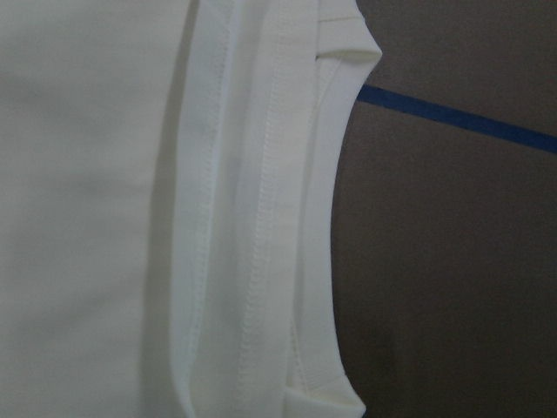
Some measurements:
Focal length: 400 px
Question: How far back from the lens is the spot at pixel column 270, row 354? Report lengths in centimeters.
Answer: 16 cm

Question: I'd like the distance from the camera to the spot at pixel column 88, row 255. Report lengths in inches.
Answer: 6 in

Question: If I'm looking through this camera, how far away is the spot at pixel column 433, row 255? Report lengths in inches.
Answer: 8 in

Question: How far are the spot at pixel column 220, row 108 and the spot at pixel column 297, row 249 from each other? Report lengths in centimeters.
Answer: 7 cm

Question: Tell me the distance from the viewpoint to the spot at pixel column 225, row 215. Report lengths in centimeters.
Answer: 17 cm

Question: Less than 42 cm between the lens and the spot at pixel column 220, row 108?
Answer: Yes

